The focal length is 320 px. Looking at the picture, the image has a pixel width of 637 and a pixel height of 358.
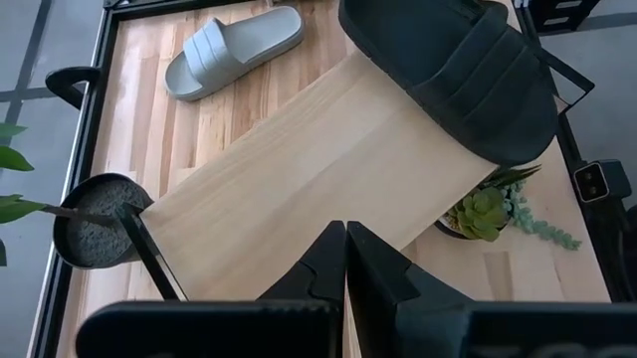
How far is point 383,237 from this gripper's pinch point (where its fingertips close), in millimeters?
198

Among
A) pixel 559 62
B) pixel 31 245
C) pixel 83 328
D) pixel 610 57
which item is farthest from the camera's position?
pixel 31 245

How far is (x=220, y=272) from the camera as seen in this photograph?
0.307m

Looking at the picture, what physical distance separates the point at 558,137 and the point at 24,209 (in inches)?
23.99

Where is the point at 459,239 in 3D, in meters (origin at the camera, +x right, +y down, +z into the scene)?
(0.185, 0.076, 0.429)

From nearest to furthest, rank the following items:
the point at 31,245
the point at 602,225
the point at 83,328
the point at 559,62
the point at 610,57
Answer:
the point at 83,328
the point at 559,62
the point at 602,225
the point at 610,57
the point at 31,245

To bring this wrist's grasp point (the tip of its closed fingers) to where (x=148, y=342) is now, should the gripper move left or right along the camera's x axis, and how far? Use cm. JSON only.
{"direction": "left", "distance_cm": 2.9}

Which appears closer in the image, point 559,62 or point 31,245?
point 559,62

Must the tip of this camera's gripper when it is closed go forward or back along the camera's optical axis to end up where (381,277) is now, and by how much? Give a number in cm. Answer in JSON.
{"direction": "back", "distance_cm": 4.3}

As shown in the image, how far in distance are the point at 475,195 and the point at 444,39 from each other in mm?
174

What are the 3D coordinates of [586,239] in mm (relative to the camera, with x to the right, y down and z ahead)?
(342, 74, 409)

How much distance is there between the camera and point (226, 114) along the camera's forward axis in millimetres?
538

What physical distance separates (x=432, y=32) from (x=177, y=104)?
0.434 m

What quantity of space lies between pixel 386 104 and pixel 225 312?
0.333 m

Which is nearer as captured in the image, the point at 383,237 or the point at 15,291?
the point at 383,237

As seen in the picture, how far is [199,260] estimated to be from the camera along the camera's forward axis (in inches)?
12.35

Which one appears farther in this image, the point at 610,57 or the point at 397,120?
the point at 610,57

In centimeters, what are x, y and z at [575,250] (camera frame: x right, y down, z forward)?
(32.5, 8.7, 40.7)

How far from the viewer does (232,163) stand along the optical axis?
1.123 feet

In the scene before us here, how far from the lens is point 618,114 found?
1321 millimetres

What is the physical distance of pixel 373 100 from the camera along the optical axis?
346 mm

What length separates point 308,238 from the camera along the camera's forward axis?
0.308 m

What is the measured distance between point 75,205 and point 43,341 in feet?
0.655

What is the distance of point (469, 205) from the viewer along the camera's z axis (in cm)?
36.7

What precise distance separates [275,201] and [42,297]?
410 millimetres

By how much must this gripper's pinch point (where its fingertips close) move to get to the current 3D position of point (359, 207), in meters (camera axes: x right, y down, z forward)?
(0.027, 0.005, 0.202)

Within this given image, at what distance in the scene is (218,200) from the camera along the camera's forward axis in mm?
332
